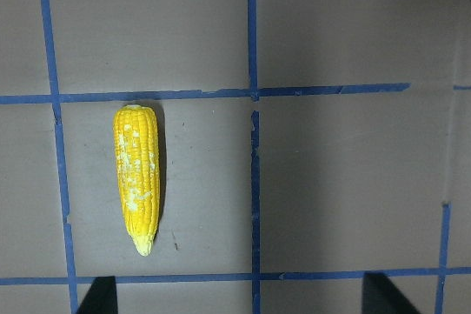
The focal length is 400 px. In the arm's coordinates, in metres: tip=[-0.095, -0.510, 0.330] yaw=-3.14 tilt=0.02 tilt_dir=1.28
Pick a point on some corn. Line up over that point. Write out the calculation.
Corn: at (138, 178)
Spot straight below the gripper: (218, 150)
Gap right in the image ≈ -0.090 m
Gap up in the image ≈ -0.022 m
Image right, in the arm's axes = (cos(yaw), sin(yaw)) = (cos(-3.14), sin(-3.14)) = (-1.000, -0.002)
Image up, in the arm's axes = (-sin(yaw), cos(yaw)) = (0.002, -1.000)
Move = gap right × image right + gap up × image up = -0.090 × (-1.000, -0.002) + (-0.022) × (0.002, -1.000) = (0.090, 0.022) m
Target = tip + move = (-0.095, -0.510) + (0.090, 0.022) = (-0.005, -0.488) m
Distance to move = √(0.090² + 0.022²) = 0.093 m
Lined up before moving (within 0.02 m)? 0.093 ≥ 0.02, so no
